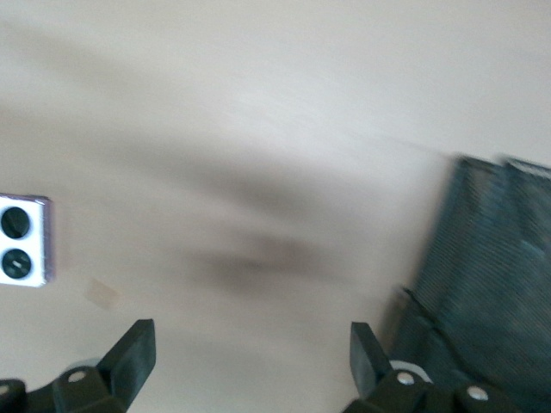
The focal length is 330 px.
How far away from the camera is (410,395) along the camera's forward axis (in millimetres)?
97

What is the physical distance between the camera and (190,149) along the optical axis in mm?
306

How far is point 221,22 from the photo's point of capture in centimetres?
28.7

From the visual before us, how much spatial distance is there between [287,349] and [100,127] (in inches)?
11.08

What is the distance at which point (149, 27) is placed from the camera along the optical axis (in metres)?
0.289

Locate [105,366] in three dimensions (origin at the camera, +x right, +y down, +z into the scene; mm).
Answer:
(-59, 55, 114)

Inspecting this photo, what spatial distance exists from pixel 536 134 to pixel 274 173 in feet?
0.783

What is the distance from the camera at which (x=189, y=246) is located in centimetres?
32.2

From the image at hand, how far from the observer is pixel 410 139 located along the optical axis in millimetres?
300

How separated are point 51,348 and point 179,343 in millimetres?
137

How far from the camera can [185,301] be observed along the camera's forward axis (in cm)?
33.2

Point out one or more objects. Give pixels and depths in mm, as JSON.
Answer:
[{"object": "lavender phone", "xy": [21, 242], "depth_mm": 311}, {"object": "basket", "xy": [491, 275], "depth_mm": 211}]

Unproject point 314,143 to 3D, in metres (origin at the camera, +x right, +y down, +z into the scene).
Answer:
(0.033, -0.059, 0.303)

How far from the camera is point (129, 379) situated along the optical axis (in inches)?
4.89

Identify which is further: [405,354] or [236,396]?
[236,396]

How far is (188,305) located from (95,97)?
8.47 inches

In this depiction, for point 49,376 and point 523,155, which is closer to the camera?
point 523,155

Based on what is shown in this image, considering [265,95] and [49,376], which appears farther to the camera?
[49,376]
